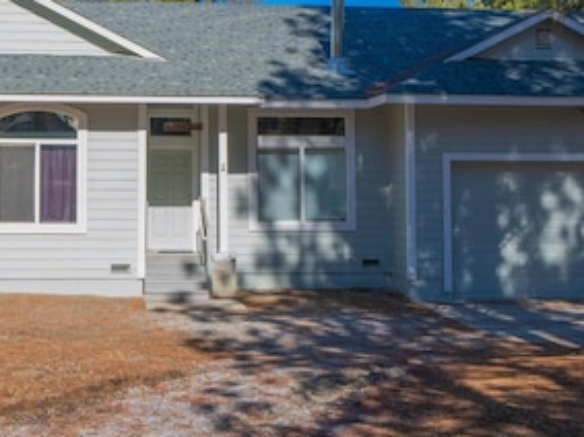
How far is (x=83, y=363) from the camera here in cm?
735

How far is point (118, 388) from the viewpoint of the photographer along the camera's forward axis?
654 centimetres

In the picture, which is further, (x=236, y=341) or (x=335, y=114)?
(x=335, y=114)

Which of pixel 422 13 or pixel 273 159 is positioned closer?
pixel 273 159

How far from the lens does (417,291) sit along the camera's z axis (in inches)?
499

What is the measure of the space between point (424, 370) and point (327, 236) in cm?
593

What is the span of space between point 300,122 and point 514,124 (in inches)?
123

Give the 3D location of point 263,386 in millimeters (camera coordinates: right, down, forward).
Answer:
(-234, 1303, 6814)

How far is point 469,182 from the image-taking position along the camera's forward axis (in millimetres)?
13086

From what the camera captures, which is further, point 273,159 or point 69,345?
point 273,159

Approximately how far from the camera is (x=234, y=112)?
43.8ft

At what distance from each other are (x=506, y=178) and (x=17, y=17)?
793 cm

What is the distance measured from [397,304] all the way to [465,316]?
1197mm

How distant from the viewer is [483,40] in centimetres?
1403

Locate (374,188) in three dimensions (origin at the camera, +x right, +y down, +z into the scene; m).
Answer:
(1.24, -0.47, 13.67)

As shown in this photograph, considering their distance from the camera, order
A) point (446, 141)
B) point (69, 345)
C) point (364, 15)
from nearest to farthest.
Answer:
point (69, 345) → point (446, 141) → point (364, 15)

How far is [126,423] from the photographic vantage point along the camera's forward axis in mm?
5559

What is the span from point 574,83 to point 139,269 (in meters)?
6.96

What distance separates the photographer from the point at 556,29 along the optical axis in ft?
47.4

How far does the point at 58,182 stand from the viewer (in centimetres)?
1238

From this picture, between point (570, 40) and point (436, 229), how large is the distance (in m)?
4.20

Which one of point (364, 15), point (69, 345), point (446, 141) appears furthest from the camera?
point (364, 15)

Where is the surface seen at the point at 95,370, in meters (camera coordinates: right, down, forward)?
(-1.62, 1.26, 7.10)
